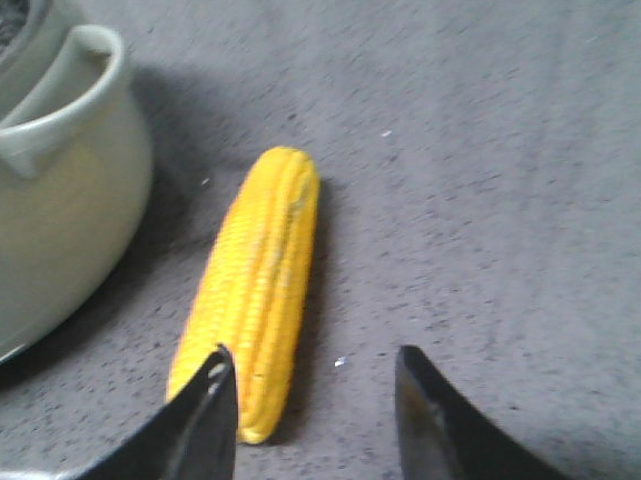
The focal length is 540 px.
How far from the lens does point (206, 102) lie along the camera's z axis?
0.387 meters

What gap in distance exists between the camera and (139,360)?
27.1cm

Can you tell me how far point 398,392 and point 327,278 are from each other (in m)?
0.177

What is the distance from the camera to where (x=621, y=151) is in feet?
1.027

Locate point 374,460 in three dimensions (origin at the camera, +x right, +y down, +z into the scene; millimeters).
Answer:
(23, 92, 230)

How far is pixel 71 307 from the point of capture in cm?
26.7

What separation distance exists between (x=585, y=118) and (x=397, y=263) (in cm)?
15.4

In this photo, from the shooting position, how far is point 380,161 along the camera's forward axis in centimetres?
33.1

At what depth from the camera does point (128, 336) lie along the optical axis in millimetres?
280

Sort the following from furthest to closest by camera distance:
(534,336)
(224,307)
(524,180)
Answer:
(524,180) → (534,336) → (224,307)

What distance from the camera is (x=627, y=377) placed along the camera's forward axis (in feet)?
0.780

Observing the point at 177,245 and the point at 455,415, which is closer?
the point at 455,415

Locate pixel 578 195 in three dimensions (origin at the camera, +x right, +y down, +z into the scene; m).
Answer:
(0.139, -0.024, 0.298)

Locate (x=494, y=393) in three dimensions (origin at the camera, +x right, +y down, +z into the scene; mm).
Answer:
(76, 67, 240)

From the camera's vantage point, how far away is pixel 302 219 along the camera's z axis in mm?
267

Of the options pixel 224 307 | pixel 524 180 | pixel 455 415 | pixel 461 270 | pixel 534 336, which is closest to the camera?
pixel 455 415

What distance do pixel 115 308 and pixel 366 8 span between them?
0.301m

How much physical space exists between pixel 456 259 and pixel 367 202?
61 mm

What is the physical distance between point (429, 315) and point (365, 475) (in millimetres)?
80

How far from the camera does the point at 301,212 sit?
0.268 metres

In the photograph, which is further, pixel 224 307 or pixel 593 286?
pixel 593 286

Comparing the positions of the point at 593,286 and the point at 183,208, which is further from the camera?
the point at 183,208
